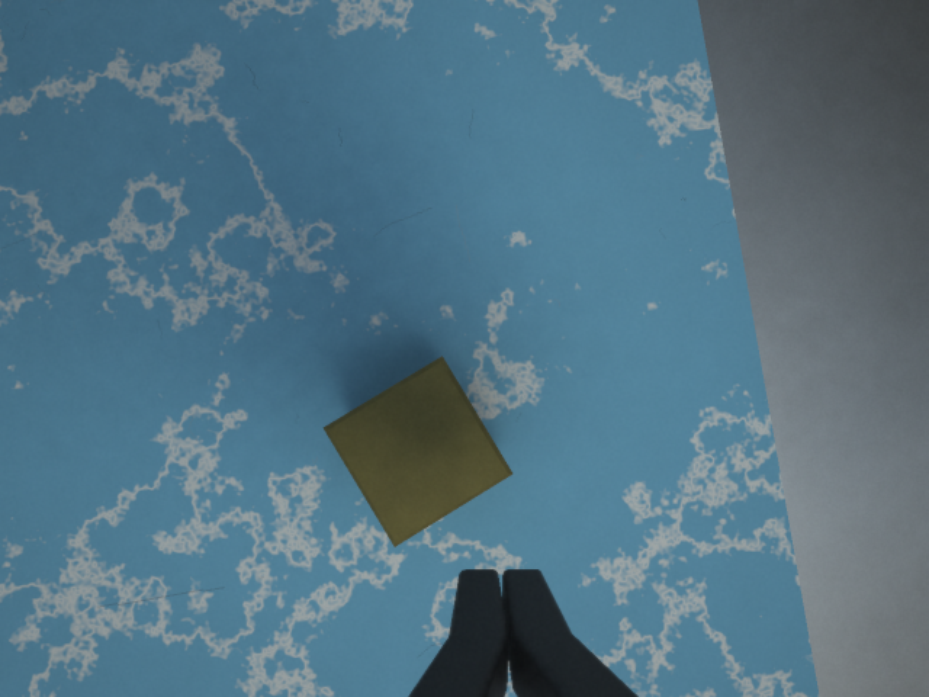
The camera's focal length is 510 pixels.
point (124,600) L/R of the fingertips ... left
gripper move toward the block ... 1.9 cm to the left; 0.9 cm up; 5.6 cm forward
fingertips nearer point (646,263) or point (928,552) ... point (646,263)
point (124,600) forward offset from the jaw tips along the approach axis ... 8.5 cm
